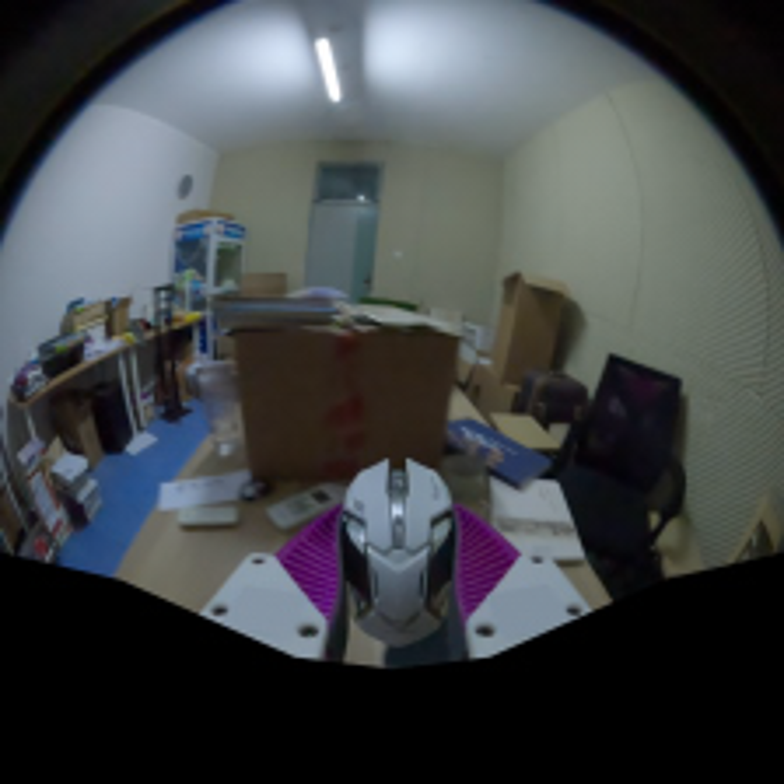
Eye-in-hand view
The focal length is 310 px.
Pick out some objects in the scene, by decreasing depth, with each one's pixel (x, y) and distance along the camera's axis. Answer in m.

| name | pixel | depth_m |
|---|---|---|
| brown cardboard box | [257, 285] | 2.998 |
| brown cardboard box | [484, 390] | 2.461 |
| brown cardboard box | [530, 309] | 1.964 |
| black bag | [547, 397] | 1.719 |
| black office chair | [617, 470] | 1.100 |
| blue book | [509, 460] | 0.684 |
| clear plastic container | [218, 379] | 0.583 |
| brown cardboard box | [316, 404] | 0.539 |
| white paper sheet | [218, 488] | 0.528 |
| white paper sheet | [533, 516] | 0.510 |
| white remote control | [306, 505] | 0.506 |
| wooden desk | [169, 561] | 0.325 |

